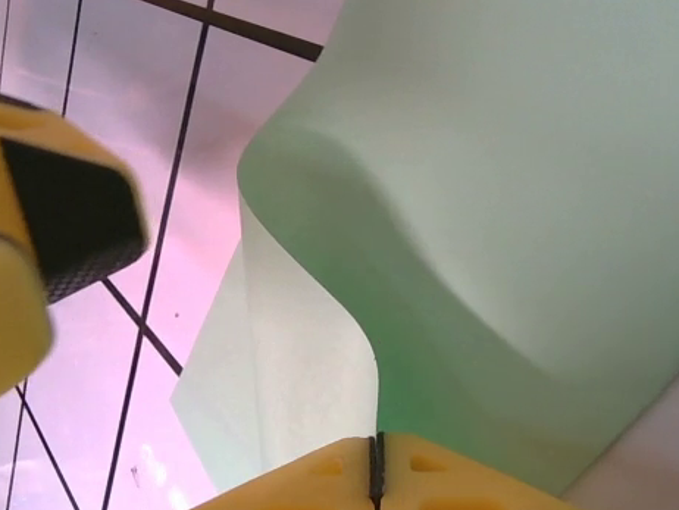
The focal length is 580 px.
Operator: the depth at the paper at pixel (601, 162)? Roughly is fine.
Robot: around 9 cm
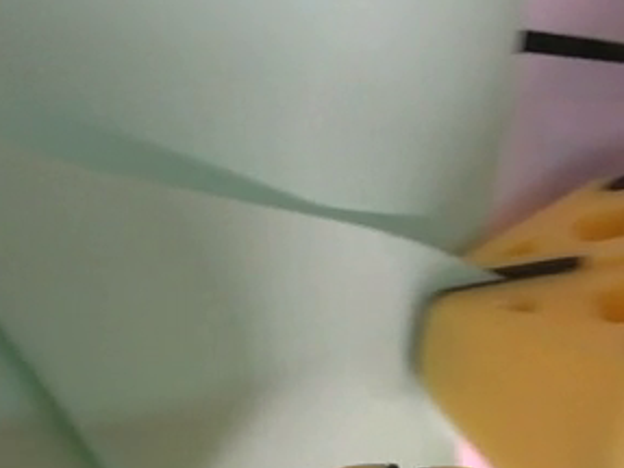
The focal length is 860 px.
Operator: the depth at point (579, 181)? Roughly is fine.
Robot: around 15 cm
